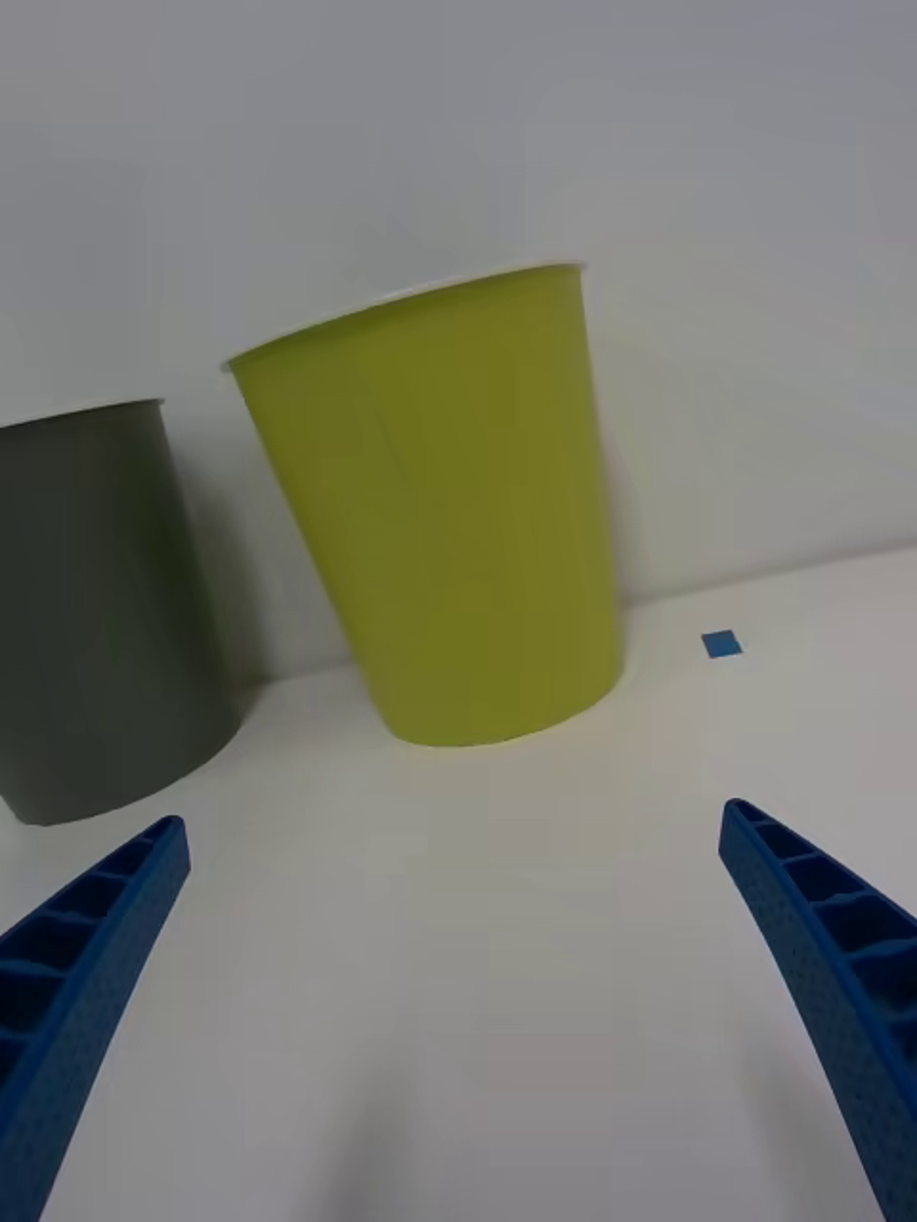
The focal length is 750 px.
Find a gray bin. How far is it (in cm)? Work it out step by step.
Location: (109, 655)
Edge pixels: (52, 419), (128, 801)
Size in pixels = √((128 − 52)² + (801 − 419)²) = 389 px
Actual size ≈ 22.8 cm
Distance from the camera = focal length × actual size / size in pixels = 750 × 22.8 / 389 = 44.0 cm
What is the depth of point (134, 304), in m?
0.519
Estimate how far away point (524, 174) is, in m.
0.473
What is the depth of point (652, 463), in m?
0.533
